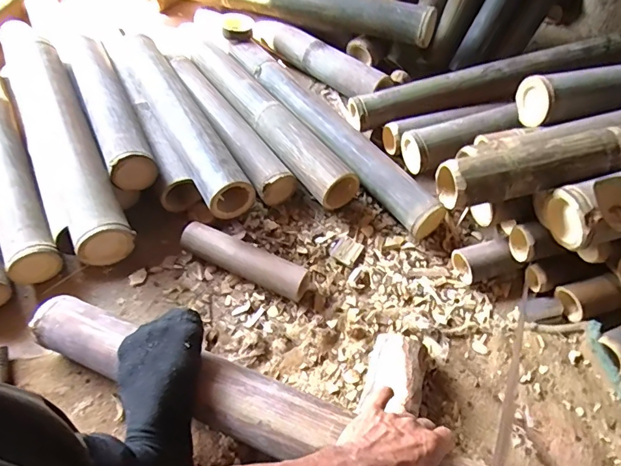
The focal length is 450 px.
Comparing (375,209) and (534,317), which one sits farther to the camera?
(375,209)

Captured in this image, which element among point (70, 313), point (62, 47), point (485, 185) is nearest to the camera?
point (485, 185)

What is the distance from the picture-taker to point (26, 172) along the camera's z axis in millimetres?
827

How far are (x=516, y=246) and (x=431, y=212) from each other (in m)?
0.134

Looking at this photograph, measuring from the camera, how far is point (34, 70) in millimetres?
1137

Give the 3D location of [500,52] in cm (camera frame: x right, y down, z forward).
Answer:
(39.6, -37.7, 93.1)

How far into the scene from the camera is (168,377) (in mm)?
507

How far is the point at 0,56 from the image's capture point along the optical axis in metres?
1.092

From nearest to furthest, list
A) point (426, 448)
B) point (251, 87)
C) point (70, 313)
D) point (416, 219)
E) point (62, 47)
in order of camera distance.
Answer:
1. point (426, 448)
2. point (70, 313)
3. point (416, 219)
4. point (251, 87)
5. point (62, 47)

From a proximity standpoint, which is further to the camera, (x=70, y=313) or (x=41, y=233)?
(x=41, y=233)

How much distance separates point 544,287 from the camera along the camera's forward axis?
66.8 cm

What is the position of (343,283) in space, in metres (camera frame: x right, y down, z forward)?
(0.053, 0.081, 0.717)

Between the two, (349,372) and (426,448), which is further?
(349,372)

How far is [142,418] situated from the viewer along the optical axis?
0.498m

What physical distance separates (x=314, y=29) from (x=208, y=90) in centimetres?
29.6

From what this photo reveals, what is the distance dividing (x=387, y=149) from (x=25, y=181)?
66.5 centimetres

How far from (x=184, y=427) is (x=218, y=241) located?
0.286 meters

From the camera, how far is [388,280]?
71.4cm

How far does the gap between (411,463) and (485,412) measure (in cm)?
20.9

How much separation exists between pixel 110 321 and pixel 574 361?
64.1 centimetres

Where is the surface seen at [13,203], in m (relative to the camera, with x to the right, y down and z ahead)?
(-0.502, -0.050, 0.754)

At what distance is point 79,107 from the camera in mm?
857

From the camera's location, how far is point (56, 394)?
0.641 meters
